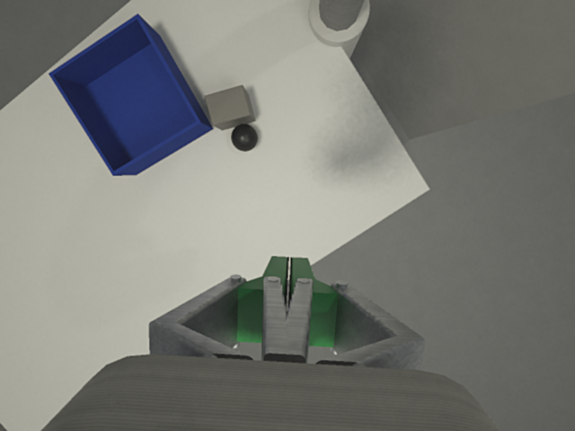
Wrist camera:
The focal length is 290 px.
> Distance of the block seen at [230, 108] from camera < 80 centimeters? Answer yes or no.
Yes.
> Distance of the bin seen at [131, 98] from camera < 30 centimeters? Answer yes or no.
No.
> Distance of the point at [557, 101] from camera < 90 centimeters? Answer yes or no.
No.
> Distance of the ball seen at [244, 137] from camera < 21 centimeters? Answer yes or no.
No.
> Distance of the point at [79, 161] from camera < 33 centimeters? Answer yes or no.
No.
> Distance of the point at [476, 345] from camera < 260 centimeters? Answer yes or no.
Yes.
